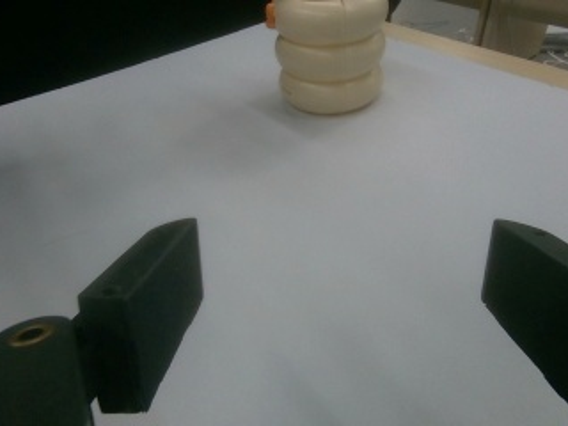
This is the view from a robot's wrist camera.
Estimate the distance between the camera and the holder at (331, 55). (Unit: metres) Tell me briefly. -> The depth at the holder at (331, 55) is 0.324 m.
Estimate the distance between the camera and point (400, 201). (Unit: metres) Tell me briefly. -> The depth at point (400, 201) is 0.269 m.
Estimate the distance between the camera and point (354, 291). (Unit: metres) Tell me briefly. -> The depth at point (354, 291) is 0.219 m.
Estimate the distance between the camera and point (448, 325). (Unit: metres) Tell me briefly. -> The depth at point (448, 325) is 0.197 m.
